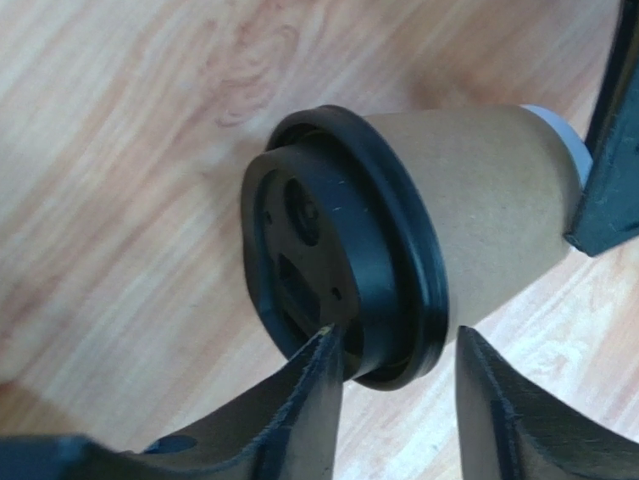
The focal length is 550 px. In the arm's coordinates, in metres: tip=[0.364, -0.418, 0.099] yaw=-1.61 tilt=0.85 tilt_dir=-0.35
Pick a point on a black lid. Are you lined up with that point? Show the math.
Black lid: at (324, 254)
Where the gripper would land if it went straight down: (400, 342)
Offset right in the picture ≈ -0.020 m
Offset up in the picture ≈ 0.023 m
Picture right, in the arm's axes = (cos(yaw), sin(yaw)) = (cos(-1.61), sin(-1.61)) = (-0.039, -0.999)
Picture up, in the arm's axes = (-sin(yaw), cos(yaw)) = (0.999, -0.039)
Move = offset right × picture right + offset up × picture up = -0.020 × (-0.039, -0.999) + 0.023 × (0.999, -0.039) = (0.024, 0.019) m
Target = tip + move = (0.364, -0.418) + (0.024, 0.019) = (0.388, -0.399) m
Distance to move = √(0.024² + 0.019²) = 0.031 m
Lined up (within 0.02 m)? 0.031 ≥ 0.02, so no
